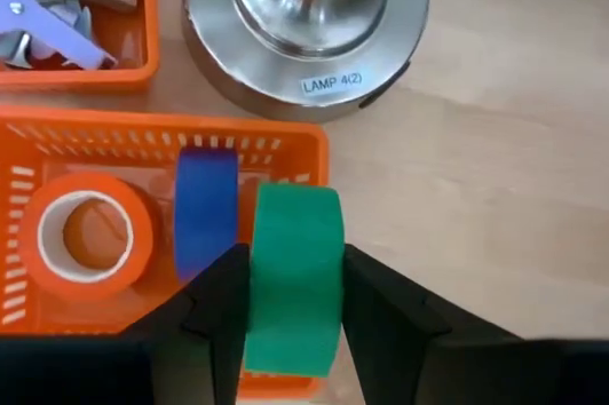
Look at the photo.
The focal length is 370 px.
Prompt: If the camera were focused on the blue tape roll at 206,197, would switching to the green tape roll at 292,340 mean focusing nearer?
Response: yes

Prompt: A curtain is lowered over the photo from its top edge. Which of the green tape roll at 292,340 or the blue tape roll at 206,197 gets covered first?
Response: the blue tape roll

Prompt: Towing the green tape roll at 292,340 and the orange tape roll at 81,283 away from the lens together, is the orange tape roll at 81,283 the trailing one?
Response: no

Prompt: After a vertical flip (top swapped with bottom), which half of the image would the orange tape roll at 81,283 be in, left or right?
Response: left

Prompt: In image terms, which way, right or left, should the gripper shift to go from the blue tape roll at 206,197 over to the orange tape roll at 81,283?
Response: left

